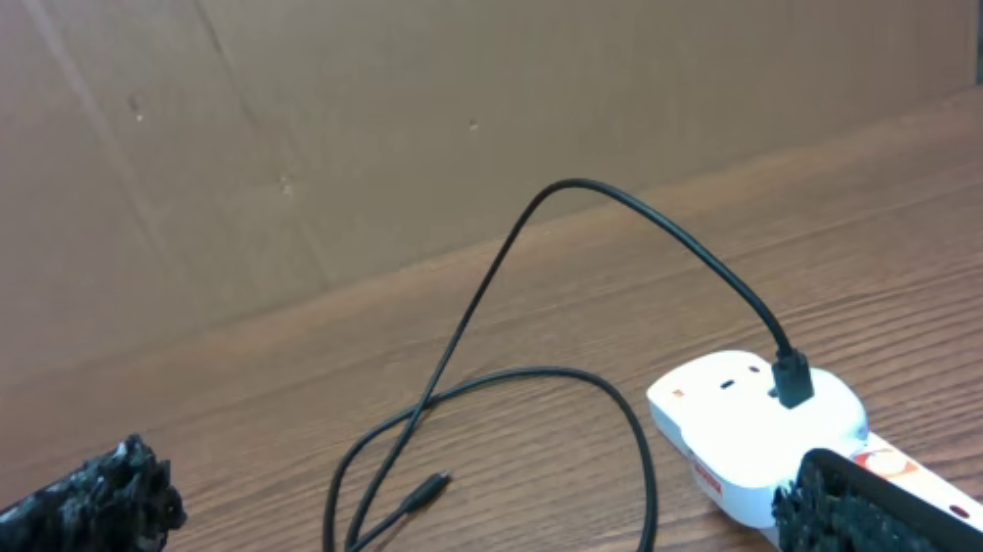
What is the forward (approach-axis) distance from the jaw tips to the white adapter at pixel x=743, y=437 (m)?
0.134 m.

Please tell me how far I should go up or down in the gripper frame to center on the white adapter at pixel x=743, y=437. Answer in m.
Down by 0.109 m.

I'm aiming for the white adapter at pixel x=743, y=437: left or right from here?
Right.

